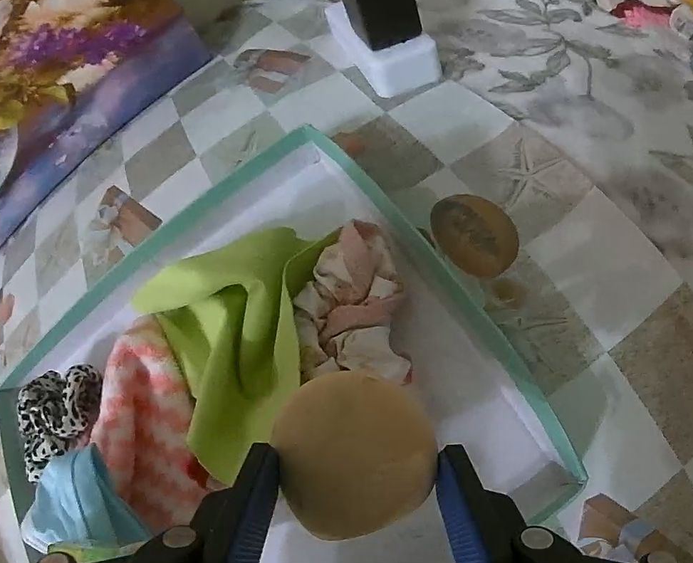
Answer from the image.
greater camera distance (point (544,152), point (596,409)): point (544,152)
greater camera distance (point (49,212), point (77,398)): point (49,212)
greater camera distance (point (87,346), point (229,48)): point (229,48)
point (604,55) observed depth (millimetres): 255
